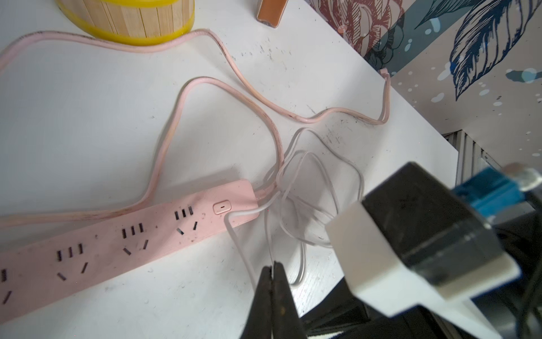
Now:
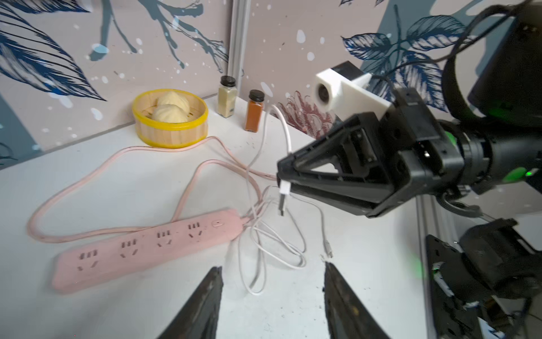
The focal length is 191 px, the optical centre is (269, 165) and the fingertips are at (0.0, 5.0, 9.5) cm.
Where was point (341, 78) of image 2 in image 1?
out of view
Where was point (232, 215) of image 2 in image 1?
[244, 191]
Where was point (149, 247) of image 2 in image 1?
[110, 257]
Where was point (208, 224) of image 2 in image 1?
[207, 209]
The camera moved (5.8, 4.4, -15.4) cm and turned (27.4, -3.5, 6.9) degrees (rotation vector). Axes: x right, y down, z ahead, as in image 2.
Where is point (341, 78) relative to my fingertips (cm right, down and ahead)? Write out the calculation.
In image 1: out of view, so can't triangulate
Estimated depth ≈ 18.8 cm
Right of the camera ≈ 7.0 cm
Down from the camera ≈ -8.0 cm
Offset = (right, down, depth) - fingertips = (7.0, -8.0, 18.8) - (0.0, 5.0, 9.5) = (7.0, -13.0, 9.3) cm
Is that point where the fingertips would close? no
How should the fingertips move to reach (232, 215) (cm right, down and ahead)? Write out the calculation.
In image 1: (244, 191)
Lens distortion: small
Corrected for the turn = (244, 191) rotated by (-27.4, 3.5, -6.9) degrees = (262, 302)
Shift in y = 302 - 215 = 87 px
Pixels from centre = 302 - 165 = 137 px
Depth = (focal length × move down - pixels from centre × move ahead) / shift = (191 × 4.4 - 137 × (-15.4)) / 87 = (840.4 - (-2109.8)) / 87 = 2950.2 / 87 = 33.9 cm
Right of the camera ≈ -6.7 cm
Down from the camera ≈ 8.3 cm
Offset = (right, down, depth) - fingertips = (-6.7, 8.3, 33.9) - (0.0, 5.0, 9.5) = (-6.7, 3.3, 24.4) cm
Is that point where the fingertips would close? no
